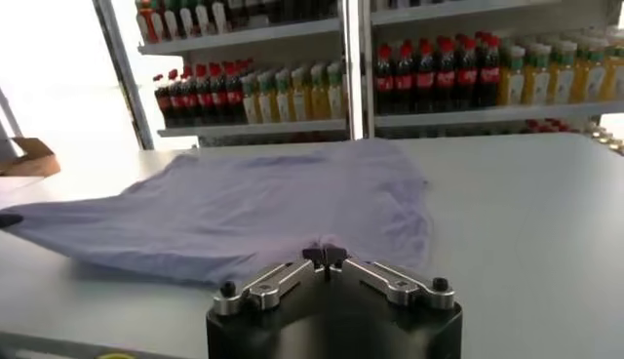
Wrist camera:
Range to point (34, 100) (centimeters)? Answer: 241.9 centimeters
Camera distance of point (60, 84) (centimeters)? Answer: 230.0 centimeters
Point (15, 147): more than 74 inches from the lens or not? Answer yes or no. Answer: yes
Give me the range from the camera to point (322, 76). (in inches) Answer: 48.6 inches
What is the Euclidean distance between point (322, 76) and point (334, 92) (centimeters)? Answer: 8.0 centimeters
